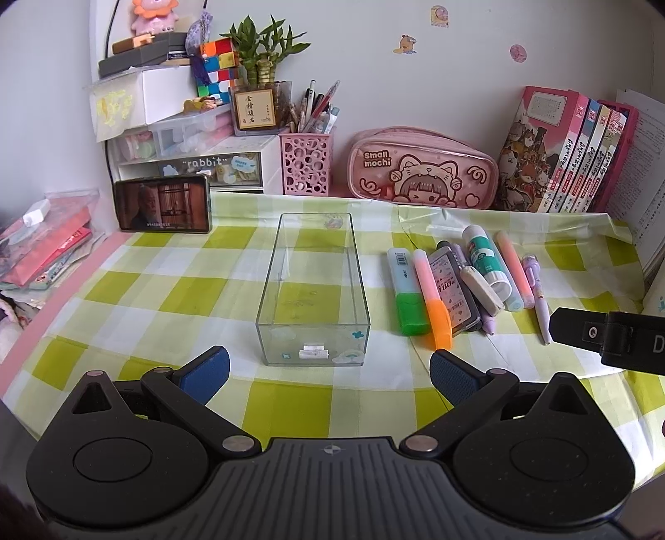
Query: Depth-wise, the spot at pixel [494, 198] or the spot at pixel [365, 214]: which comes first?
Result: The spot at pixel [365, 214]
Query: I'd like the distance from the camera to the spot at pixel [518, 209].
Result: 36.8cm
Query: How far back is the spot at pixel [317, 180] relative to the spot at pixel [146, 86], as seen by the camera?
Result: 18.4cm
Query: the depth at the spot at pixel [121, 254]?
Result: 32.8cm
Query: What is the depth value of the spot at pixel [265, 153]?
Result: 34.3cm
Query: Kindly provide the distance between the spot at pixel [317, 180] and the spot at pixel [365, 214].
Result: 10.6cm
